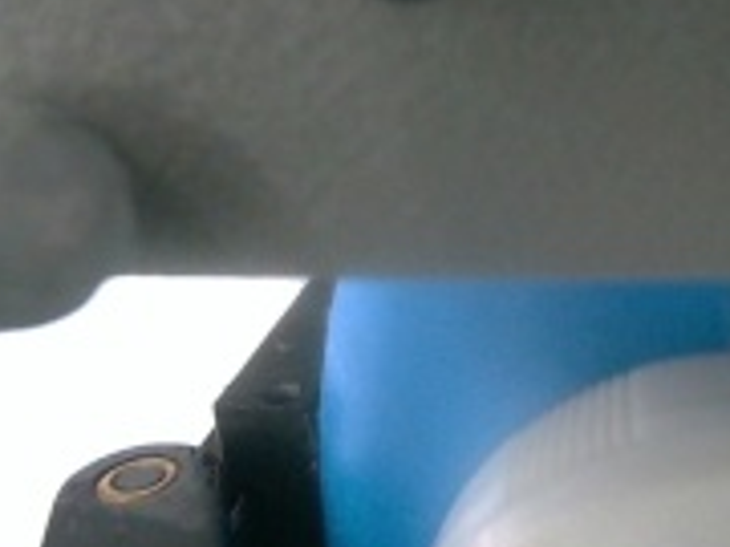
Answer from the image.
i need the depth for the point at column 115, row 305 -> 323 millimeters.
What's the z-distance of the point at column 654, row 123 from the camera? -> 46 millimeters.
Does the point at column 277, row 143 sit beyond the 37 millimeters mark from the camera? -> Yes.
Report the depth value at the point at column 18, row 480. -> 342 millimeters.
Are the camera and the point at column 22, row 378 separated by more than 740 millimeters? -> No.
Can you estimate how far the point at column 18, row 480 is from the point at column 277, row 143? -> 322 millimeters.
How far from the camera would you say the point at column 152, row 147 is? -> 53 millimeters.
